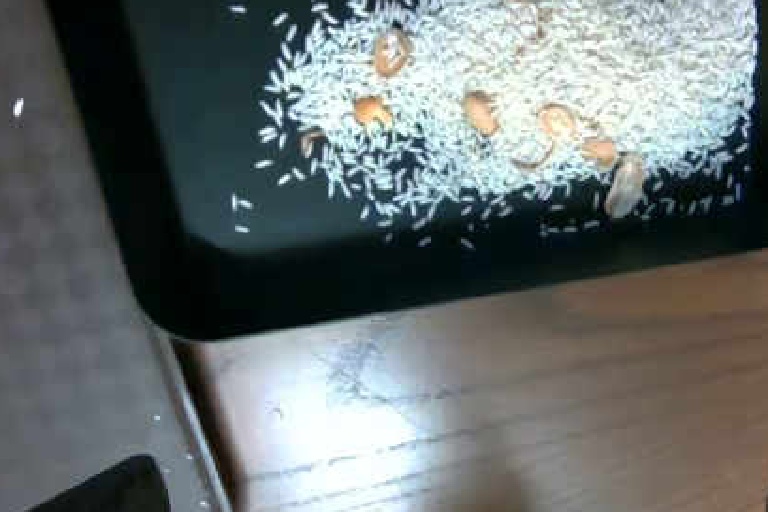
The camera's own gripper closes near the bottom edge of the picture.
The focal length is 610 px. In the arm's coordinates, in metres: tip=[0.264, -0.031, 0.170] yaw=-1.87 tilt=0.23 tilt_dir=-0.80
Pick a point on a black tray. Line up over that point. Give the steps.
Black tray: pixel (170, 59)
Going straight down, the gripper lands at: (412, 271)
Gap right in the image ≈ -0.094 m
Gap up in the image ≈ 0.088 m
Image right, in the arm's axes = (cos(yaw), sin(yaw)) = (cos(-1.87), sin(-1.87)) = (-0.295, -0.956)
Image up, in the arm's axes = (-sin(yaw), cos(yaw)) = (0.956, -0.295)
Move = gap right * image right + gap up * image up = -0.094 * (-0.295, -0.956) + 0.088 * (0.956, -0.295) = (0.112, 0.064) m
Target = tip + move = (0.264, -0.031) + (0.112, 0.064) = (0.376, 0.033) m
Distance to move = sqrt(0.112^2 + 0.064^2) = 0.129 m
Already lined up (within 0.02 m)? 0.129 >= 0.02, so no
